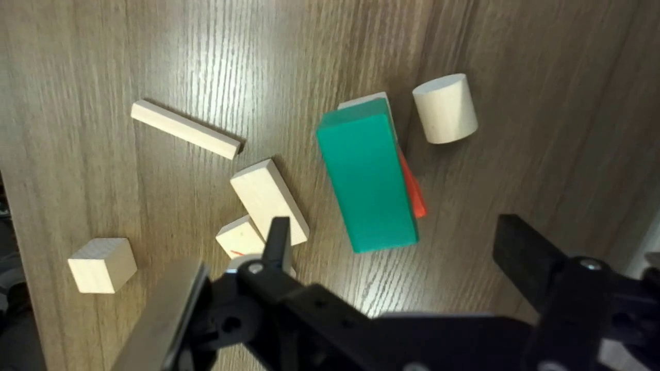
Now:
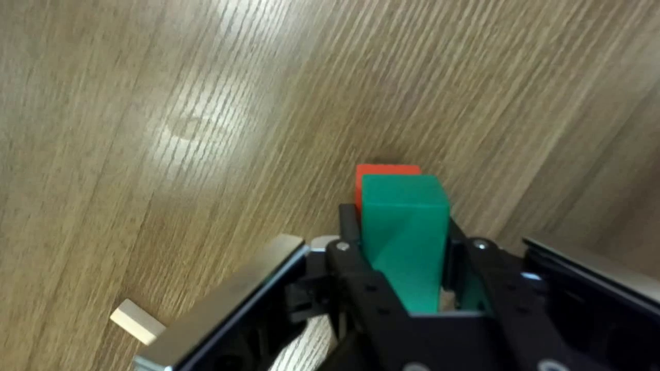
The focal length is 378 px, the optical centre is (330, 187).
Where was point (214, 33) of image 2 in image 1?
out of view
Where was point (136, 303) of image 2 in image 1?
[149, 101]
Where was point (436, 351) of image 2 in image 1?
on the gripper
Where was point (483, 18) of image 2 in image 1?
out of view
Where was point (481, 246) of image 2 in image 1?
on the gripper
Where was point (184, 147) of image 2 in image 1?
out of view
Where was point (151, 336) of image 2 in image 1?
[172, 123]
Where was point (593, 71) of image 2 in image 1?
out of view
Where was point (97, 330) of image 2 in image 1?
[130, 146]
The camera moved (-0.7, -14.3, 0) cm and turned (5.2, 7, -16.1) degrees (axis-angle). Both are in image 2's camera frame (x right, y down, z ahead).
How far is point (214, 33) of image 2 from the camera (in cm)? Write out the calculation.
Match in image 1: out of view, so can't triangulate
Depth ≈ 18.8 cm
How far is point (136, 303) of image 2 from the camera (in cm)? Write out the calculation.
Match in image 1: (149, 101)
Lens distortion: small
Without the rotation = (149, 101) rotated by (-5.2, -7, 16.1) degrees = (122, 77)
Disparity in y = 77 − 303 = -226 px
Pixels from centre = 77 − 187 = -110 px
Depth = (focal length × move down − pixels from centre × move ahead) / disparity = (378 × (-14.3) − (-110) × 0) / (-226) = (-5405.4 − 0) / (-226) = -5405.4 / (-226) = 23.9 cm
